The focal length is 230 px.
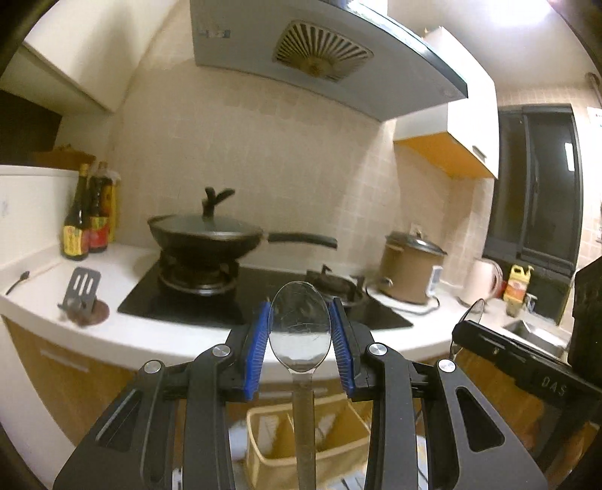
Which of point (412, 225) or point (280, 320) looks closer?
point (280, 320)

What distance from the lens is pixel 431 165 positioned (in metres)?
1.11

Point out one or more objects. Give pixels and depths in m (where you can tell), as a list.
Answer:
- beige divided utensil organizer (335, 437): 0.249 m
- metal spoon (300, 326): 0.115 m
- brown cooker (408, 271): 0.783 m
- white counter (151, 339): 0.296 m
- lidded wok (205, 236): 0.446 m
- small spoon (17, 283)

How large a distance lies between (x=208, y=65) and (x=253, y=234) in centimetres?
75.3

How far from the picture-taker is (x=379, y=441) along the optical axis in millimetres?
43

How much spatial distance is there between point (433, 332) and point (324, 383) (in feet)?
1.24

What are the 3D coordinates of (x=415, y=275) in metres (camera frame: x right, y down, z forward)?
(0.421, 0.094, 0.772)

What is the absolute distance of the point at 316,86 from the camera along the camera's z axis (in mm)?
785

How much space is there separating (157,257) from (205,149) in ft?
1.40

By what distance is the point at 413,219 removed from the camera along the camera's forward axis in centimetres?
114.2

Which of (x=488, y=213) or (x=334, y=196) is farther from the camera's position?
(x=488, y=213)

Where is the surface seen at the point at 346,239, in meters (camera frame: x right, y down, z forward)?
(0.206, -0.046, 1.028)

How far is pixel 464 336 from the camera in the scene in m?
0.13

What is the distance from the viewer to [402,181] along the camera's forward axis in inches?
41.95

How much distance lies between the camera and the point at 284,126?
825 millimetres

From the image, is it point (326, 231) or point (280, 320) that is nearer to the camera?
point (280, 320)

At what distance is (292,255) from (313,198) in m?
0.25

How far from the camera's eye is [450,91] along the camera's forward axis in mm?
513
